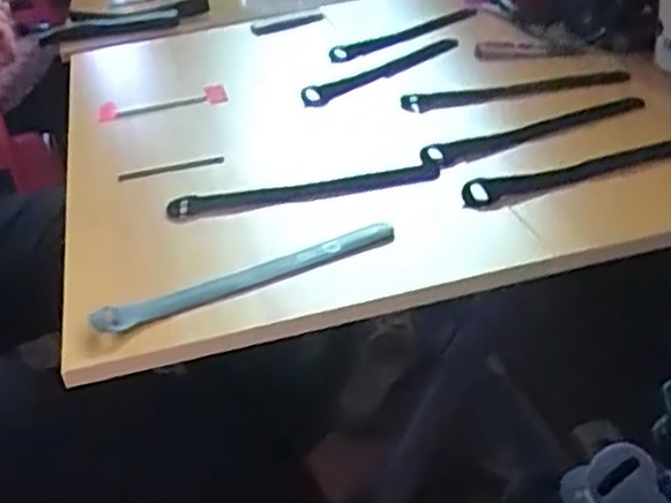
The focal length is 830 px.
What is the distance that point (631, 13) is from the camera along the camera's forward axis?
971 mm

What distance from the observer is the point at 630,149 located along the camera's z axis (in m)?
0.69

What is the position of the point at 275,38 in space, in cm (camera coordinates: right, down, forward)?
(-8.5, -29.9, 115.7)

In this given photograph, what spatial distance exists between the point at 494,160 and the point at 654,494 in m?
0.38

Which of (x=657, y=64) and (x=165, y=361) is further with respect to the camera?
(x=657, y=64)

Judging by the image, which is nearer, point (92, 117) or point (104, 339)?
point (104, 339)

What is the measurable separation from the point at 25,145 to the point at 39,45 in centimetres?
22.9

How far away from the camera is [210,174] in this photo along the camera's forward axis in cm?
70.8

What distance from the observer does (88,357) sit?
18.38 inches

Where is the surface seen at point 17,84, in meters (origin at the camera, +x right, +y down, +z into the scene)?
(-0.576, -0.303, 1.475)

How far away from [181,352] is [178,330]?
1.4cm

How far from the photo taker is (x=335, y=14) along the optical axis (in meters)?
1.23

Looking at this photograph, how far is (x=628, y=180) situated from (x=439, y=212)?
0.498 ft

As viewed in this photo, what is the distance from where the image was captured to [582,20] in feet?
3.46

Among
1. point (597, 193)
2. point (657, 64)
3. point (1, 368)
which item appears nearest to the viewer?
point (597, 193)

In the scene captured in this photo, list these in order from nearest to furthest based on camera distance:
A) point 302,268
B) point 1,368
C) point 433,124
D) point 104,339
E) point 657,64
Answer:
1. point 104,339
2. point 302,268
3. point 1,368
4. point 433,124
5. point 657,64

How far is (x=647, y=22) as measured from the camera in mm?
965

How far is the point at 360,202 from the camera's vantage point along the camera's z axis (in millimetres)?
623

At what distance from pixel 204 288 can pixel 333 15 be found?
80.1 centimetres

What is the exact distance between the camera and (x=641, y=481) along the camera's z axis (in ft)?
1.05

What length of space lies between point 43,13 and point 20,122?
0.78 metres

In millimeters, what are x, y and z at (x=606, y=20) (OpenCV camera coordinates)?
(321, -275, 993)

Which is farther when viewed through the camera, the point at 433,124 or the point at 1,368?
the point at 433,124
